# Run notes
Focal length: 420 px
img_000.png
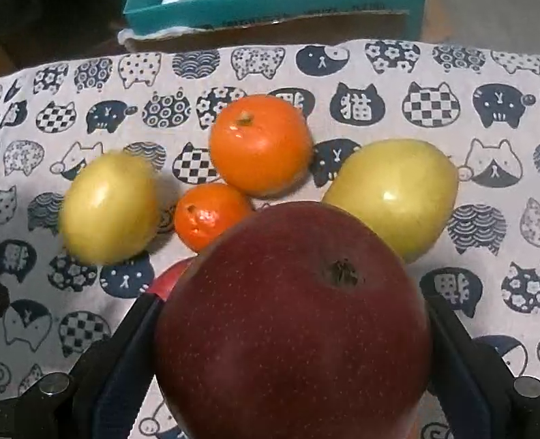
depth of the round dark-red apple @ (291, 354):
0.08 m.
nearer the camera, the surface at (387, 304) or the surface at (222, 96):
The surface at (387, 304).
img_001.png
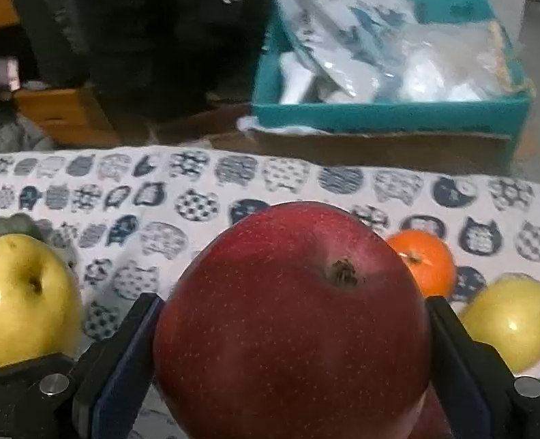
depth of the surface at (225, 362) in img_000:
0.08 m.
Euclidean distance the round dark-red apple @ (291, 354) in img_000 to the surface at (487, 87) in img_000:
0.26 m.
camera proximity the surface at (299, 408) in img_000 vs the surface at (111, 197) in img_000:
The surface at (299, 408) in img_000.
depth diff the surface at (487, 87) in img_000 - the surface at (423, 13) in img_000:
-0.16 m.
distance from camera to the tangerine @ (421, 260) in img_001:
0.28 m.
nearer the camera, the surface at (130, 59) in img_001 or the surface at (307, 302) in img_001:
The surface at (307, 302) in img_001.
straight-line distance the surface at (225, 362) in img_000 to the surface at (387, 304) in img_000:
0.04 m.
